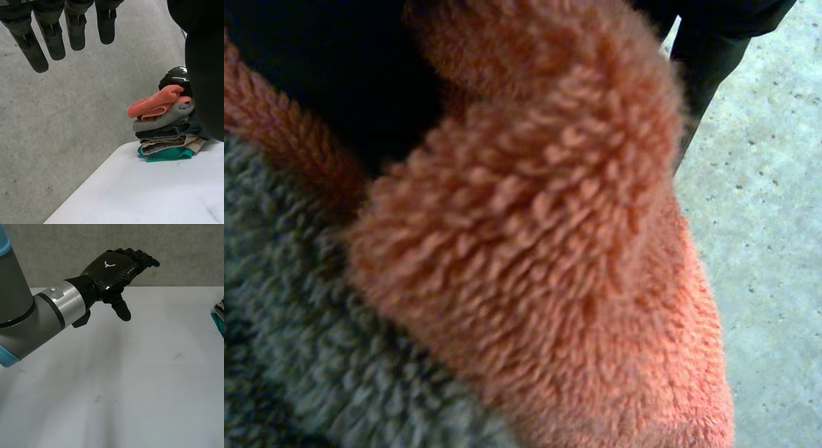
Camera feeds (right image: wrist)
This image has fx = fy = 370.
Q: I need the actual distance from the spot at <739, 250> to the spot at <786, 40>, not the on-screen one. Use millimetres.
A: They're about 347 millimetres apart.
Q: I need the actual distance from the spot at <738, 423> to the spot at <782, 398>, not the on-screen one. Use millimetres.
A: They're about 66 millimetres apart.
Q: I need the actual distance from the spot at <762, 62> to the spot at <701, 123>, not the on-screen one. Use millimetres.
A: They're about 145 millimetres apart.
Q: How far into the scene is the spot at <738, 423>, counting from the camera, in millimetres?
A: Close to 461 millimetres.
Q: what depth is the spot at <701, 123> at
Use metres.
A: 0.541 metres, roughly.
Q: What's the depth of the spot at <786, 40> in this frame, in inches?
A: It's 22.3 inches away.
